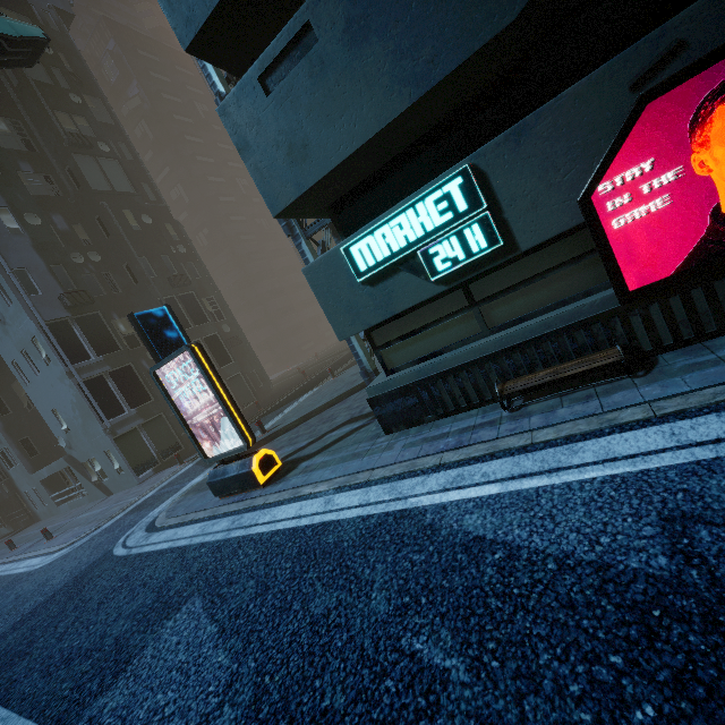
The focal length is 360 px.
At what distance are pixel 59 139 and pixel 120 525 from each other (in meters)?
21.3

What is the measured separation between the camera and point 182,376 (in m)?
11.4

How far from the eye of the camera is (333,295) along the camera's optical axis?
6.49 metres

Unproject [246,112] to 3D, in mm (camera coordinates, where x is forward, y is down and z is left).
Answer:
(5996, -4132, 1921)

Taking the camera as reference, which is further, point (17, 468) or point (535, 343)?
point (17, 468)

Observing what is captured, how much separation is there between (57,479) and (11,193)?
16.3 metres

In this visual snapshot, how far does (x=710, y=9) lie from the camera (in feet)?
12.0

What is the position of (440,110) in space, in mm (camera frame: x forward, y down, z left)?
(5668, -3941, -1213)

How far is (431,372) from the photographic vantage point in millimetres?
6230

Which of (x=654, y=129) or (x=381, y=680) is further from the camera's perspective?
(x=654, y=129)

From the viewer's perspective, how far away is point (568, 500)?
10.8 feet

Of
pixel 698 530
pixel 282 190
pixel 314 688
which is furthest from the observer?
pixel 282 190

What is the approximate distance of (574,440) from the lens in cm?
411

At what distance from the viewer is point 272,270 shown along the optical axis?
5488 cm

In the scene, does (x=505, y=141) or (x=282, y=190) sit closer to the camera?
(x=505, y=141)

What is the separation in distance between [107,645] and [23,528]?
95.5 ft

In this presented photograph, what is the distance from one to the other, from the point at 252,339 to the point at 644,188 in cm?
5389

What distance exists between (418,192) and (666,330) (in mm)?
3789

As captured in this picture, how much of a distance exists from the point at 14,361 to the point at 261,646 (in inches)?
871

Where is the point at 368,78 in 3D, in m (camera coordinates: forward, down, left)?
(5.10, -3.99, -0.09)

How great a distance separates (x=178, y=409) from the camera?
27.6ft

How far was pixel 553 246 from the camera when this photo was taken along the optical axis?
5.19 meters

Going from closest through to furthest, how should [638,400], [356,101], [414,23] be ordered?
[638,400] → [414,23] → [356,101]
